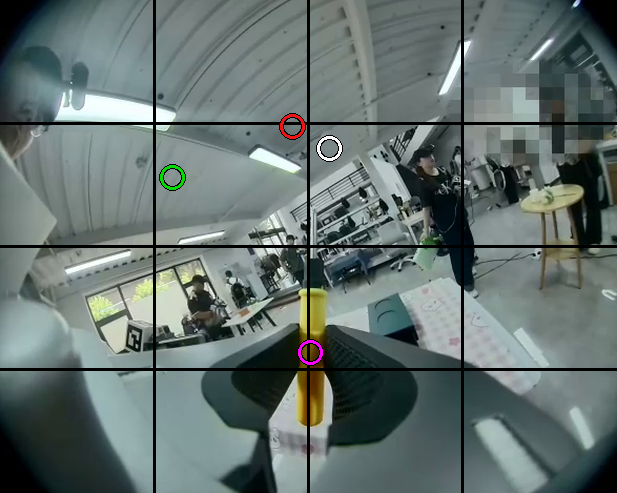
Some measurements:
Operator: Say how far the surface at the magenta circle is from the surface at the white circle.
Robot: They're about 3.69 metres apart.
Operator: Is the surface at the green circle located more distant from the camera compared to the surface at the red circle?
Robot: No
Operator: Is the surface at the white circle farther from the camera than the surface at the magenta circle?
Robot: Yes
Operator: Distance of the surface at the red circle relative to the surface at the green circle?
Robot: It comes to 1.80 metres.
